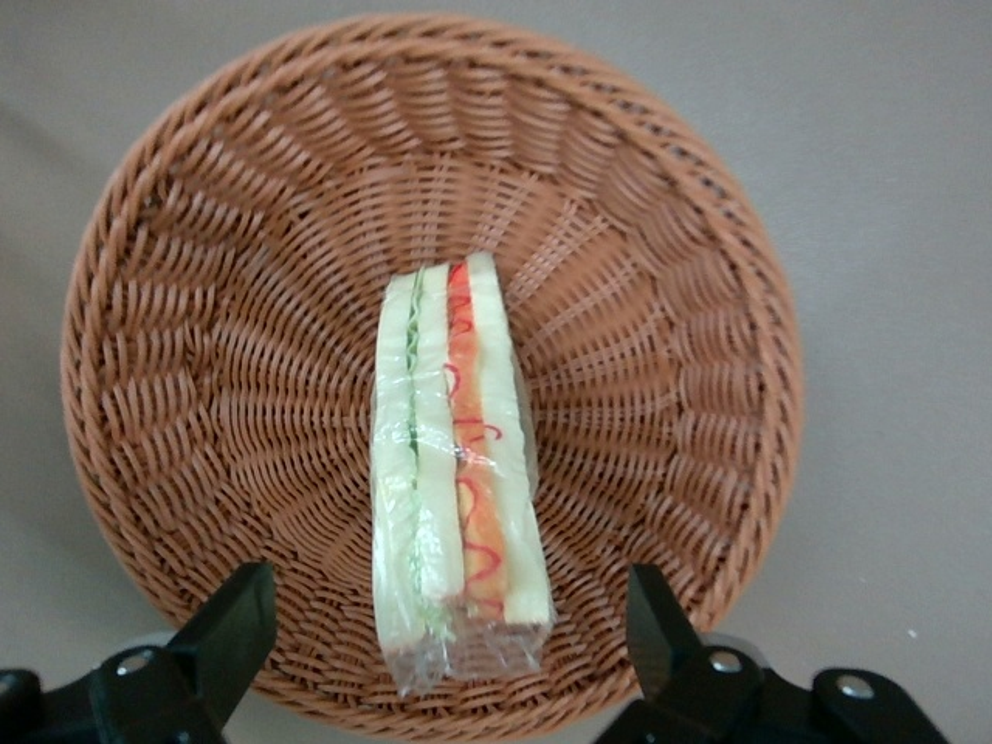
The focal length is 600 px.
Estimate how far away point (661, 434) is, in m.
0.273
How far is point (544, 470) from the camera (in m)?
0.279
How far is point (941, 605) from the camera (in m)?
0.289
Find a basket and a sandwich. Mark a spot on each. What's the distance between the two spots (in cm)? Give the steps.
Basket: at (200, 278), depth ≈ 26.5 cm
Sandwich: at (456, 481), depth ≈ 18.6 cm
Offset across the image ≈ 14.2 cm
Depth offset = 26.5 − 18.6 = 7.9 cm
Straight-line distance = √(offset across the image² + depth offset²) = √(14.2² + 7.9²) = 16.2 cm
